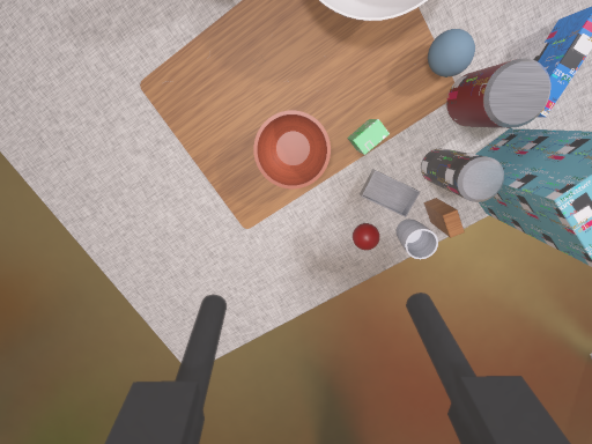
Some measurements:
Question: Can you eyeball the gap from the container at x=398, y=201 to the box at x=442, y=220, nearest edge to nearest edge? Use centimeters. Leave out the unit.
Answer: 2.1

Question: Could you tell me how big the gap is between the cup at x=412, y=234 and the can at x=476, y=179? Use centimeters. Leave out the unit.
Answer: 6.1

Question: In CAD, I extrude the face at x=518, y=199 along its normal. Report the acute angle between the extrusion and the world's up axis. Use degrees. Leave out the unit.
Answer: 90

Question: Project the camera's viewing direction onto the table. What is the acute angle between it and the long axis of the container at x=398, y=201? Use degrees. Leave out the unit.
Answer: 69

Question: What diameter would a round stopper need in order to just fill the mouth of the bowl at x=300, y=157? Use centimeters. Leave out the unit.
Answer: 9.7

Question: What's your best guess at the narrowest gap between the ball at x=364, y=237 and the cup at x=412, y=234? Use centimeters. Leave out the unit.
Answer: 2.9

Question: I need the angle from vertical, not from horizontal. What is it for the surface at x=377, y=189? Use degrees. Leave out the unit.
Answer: 90

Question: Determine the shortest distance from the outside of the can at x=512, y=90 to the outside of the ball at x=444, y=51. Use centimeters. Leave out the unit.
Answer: 0.9

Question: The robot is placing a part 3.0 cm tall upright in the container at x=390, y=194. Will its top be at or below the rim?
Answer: No.

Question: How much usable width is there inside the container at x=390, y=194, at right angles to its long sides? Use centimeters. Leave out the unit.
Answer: 4.1

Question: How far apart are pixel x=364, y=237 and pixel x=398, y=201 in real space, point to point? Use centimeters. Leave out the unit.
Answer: 8.4

